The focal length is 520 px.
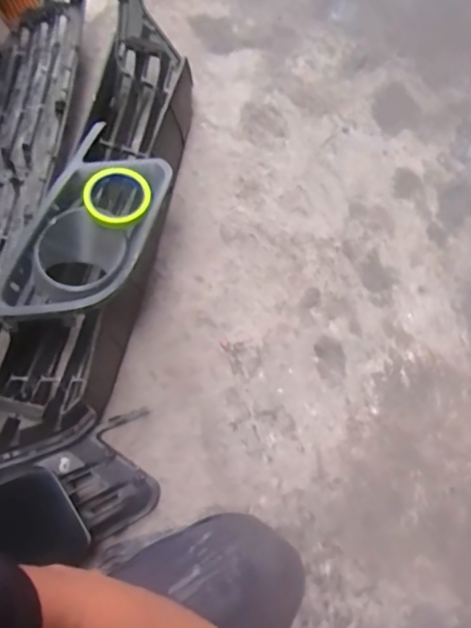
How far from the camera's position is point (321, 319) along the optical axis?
2.847ft

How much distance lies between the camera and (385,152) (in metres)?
1.01

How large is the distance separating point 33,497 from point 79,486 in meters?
0.06

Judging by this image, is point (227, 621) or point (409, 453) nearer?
point (227, 621)

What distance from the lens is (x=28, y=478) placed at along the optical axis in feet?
2.27

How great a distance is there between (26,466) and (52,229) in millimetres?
337

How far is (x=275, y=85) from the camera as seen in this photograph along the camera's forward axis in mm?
1051

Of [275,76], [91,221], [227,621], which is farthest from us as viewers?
[275,76]

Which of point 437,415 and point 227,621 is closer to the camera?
point 227,621

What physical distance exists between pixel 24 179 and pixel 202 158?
0.30 meters

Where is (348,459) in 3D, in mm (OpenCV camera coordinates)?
(174, 224, 776)

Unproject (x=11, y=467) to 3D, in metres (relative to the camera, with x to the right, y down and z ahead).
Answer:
(-0.307, 0.213, 0.711)

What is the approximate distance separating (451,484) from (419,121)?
2.259 ft

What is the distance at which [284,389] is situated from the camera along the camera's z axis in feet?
2.70

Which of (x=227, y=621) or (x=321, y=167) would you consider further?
(x=321, y=167)

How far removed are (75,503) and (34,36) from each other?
82.8 centimetres

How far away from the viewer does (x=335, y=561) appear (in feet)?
2.38

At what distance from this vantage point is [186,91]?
97.1cm

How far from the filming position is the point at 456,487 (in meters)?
0.77

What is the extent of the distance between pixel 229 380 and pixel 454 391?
37.0 centimetres

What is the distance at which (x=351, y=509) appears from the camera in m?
0.75

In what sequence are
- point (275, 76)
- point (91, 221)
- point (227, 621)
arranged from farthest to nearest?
point (275, 76), point (91, 221), point (227, 621)

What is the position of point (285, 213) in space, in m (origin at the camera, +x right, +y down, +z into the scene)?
(0.091, -0.177, 0.953)
